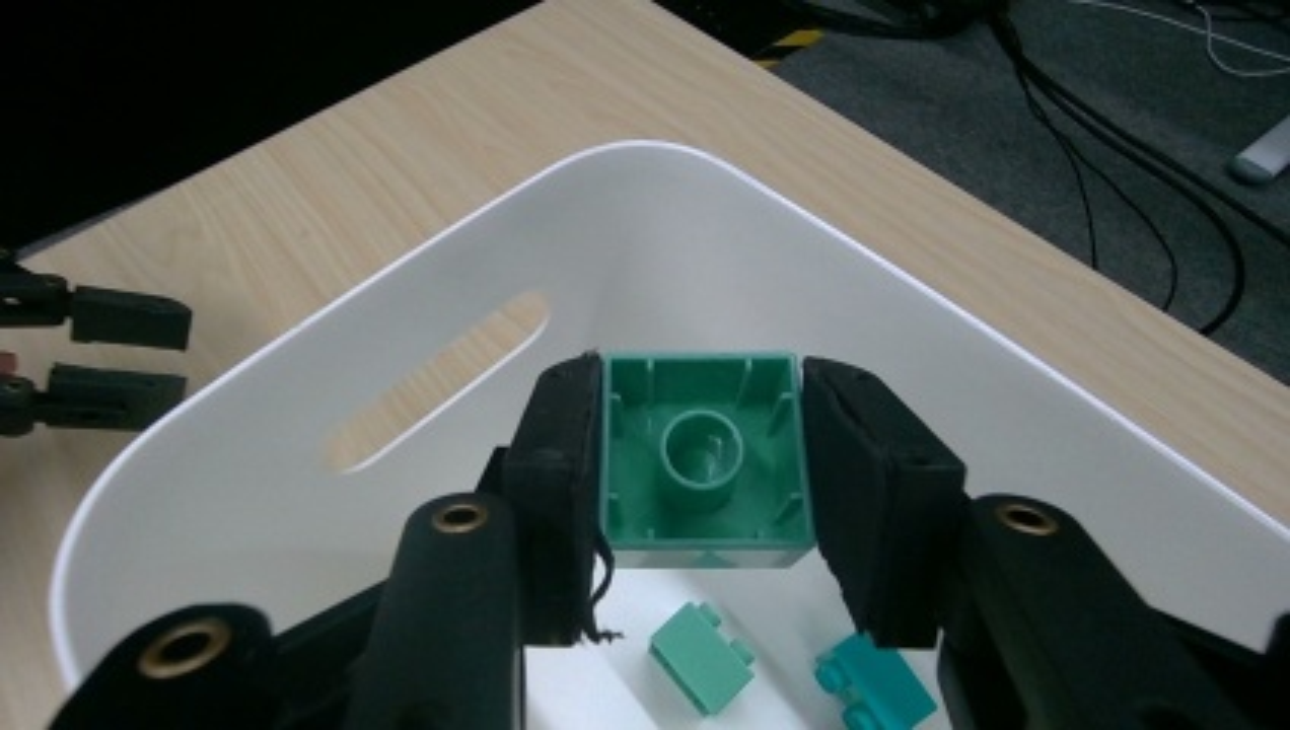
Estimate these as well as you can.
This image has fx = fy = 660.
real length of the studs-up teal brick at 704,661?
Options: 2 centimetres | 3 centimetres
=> 3 centimetres
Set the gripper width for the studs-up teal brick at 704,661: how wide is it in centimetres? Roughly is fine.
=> 2 centimetres
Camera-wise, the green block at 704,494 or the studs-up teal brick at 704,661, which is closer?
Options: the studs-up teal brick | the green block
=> the green block
